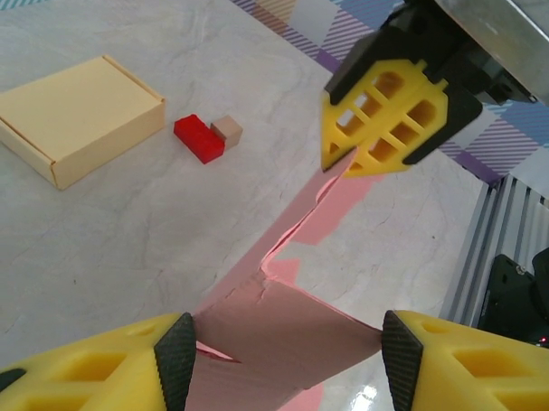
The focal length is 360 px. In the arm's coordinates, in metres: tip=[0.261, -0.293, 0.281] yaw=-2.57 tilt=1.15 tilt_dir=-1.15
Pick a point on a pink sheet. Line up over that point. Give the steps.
Pink sheet: pixel (282, 340)
Spot straight below the gripper: (287, 329)
Gap right in the image ≈ 0.001 m
Gap up in the image ≈ -0.001 m
Image right, in the arm's axes = (cos(yaw), sin(yaw)) = (cos(-2.57), sin(-2.57)) = (-0.841, -0.541)
Image up, in the arm's axes = (-sin(yaw), cos(yaw)) = (0.541, -0.841)
Move = gap right × image right + gap up × image up = 0.001 × (-0.841, -0.541) + (-0.001) × (0.541, -0.841) = (-0.001, 0.000) m
New position = tip + move = (0.261, -0.293) + (-0.001, 0.000) = (0.260, -0.293) m
Distance to move = √((-0.001)² + 0.000²) = 0.001 m
Lined up to begin with (within 0.02 m)? 0.001 < 0.02, so yes
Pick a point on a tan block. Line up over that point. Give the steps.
Tan block: pixel (226, 126)
Spot straight below the gripper: (287, 329)
Gap right in the image ≈ -0.005 m
Gap up in the image ≈ 0.319 m
Image right, in the arm's axes = (cos(yaw), sin(yaw)) = (cos(-2.57), sin(-2.57)) = (-0.841, -0.541)
Image up, in the arm's axes = (-sin(yaw), cos(yaw)) = (0.541, -0.841)
Move = gap right × image right + gap up × image up = -0.005 × (-0.841, -0.541) + 0.319 × (0.541, -0.841) = (0.177, -0.266) m
New position = tip + move = (0.261, -0.293) + (0.177, -0.266) = (0.438, -0.559) m
Distance to move = √(0.177² + (-0.266)²) = 0.320 m
Lined up to begin with (within 0.02 m)? 0.320 ≥ 0.02, so no
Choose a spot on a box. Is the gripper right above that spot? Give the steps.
Box: pixel (73, 119)
Spot straight below the gripper: (287, 329)
Gap right in the image ≈ -0.165 m
Gap up in the image ≈ 0.263 m
Image right, in the arm's axes = (cos(yaw), sin(yaw)) = (cos(-2.57), sin(-2.57)) = (-0.841, -0.541)
Image up, in the arm's axes = (-sin(yaw), cos(yaw)) = (0.541, -0.841)
Move = gap right × image right + gap up × image up = -0.165 × (-0.841, -0.541) + 0.263 × (0.541, -0.841) = (0.281, -0.132) m
New position = tip + move = (0.261, -0.293) + (0.281, -0.132) = (0.542, -0.425) m
Distance to move = √(0.281² + (-0.132)²) = 0.310 m
Lined up (within 0.02 m)? 0.310 ≥ 0.02, so no
